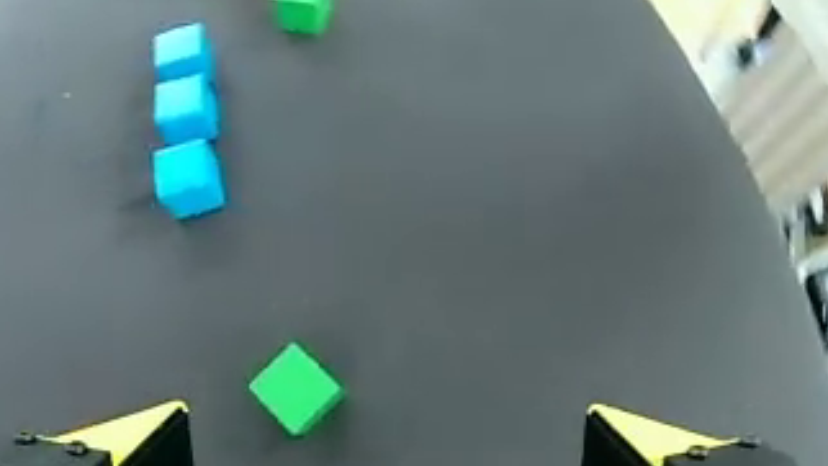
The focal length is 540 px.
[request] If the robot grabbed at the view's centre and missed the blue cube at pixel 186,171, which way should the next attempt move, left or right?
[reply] left
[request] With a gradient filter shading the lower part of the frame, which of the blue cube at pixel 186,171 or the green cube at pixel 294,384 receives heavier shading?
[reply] the green cube
